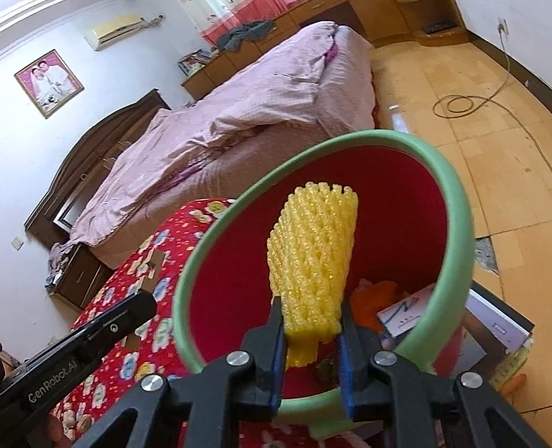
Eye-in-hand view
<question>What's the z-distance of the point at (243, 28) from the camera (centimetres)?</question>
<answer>273 centimetres</answer>
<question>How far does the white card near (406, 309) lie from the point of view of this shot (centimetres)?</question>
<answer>31 centimetres</answer>
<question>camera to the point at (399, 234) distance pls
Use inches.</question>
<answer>12 inches</answer>
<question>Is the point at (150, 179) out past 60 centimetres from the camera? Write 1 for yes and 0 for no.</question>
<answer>1</answer>
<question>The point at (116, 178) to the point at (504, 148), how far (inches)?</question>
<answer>97 inches</answer>
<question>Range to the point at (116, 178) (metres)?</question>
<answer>2.02 metres</answer>
